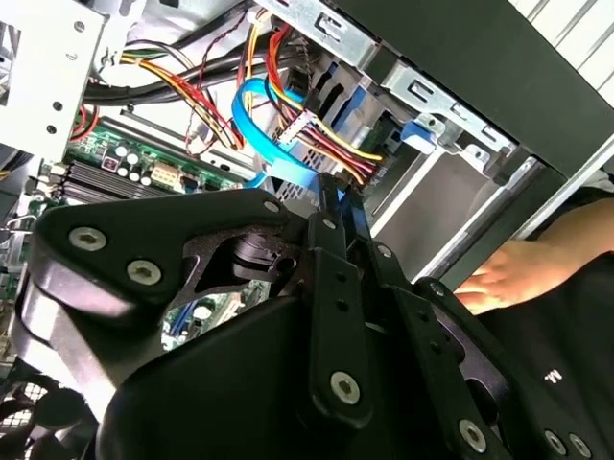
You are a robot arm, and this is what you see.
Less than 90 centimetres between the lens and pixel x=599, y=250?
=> Yes
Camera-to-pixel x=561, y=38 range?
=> It's about 33.6 centimetres away.
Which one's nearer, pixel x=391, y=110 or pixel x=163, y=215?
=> Pretty sure it's pixel x=163, y=215.
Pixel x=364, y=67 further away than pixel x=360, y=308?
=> Yes
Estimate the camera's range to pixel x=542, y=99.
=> 16.5 centimetres from the camera.
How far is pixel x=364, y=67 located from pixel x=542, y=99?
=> That's roughly 8.3 centimetres.
